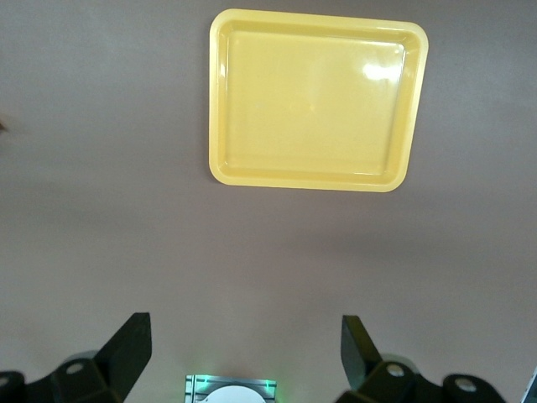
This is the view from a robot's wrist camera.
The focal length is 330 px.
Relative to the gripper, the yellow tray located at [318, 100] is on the right.
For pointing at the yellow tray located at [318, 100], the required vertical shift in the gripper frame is up.
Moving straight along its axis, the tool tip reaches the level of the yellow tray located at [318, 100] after 397 millimeters.
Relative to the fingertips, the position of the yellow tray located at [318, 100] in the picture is higher.
